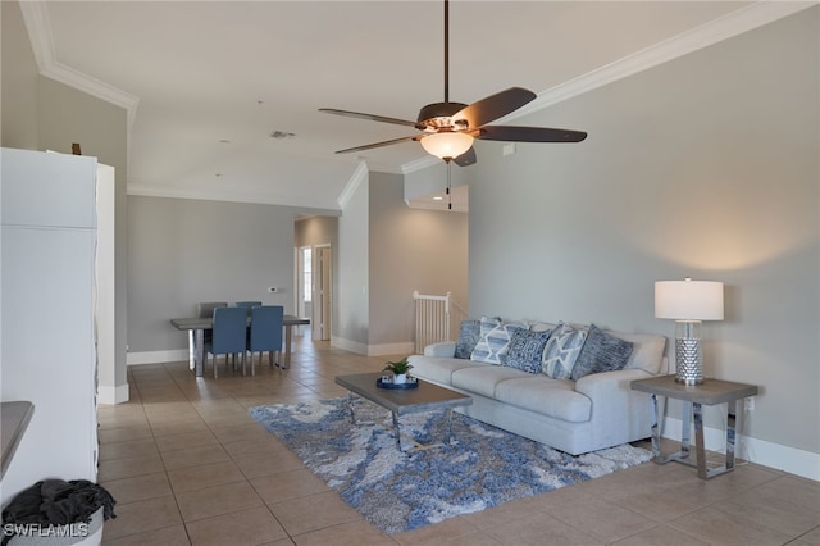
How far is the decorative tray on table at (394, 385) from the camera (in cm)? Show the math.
Edges: (376, 382), (418, 382)
Actual size ≈ 34.0 cm
Apparent size = 418 - 376 = 42 px
Focal length ≈ 520 px
Depth = focal length × actual size / apparent size = 520 × 34.0 / 42 = 421.0 cm
